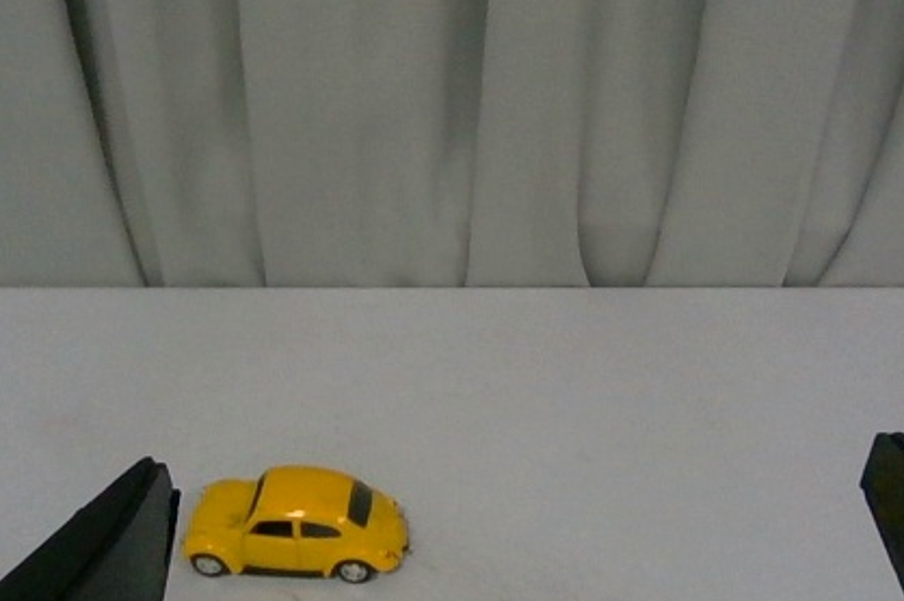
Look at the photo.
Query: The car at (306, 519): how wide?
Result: Somewhere near 4.8 centimeters.
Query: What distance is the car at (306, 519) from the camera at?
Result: Depth: 38.1 centimeters.
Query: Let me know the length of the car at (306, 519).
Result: It measures roughly 10.0 centimeters.
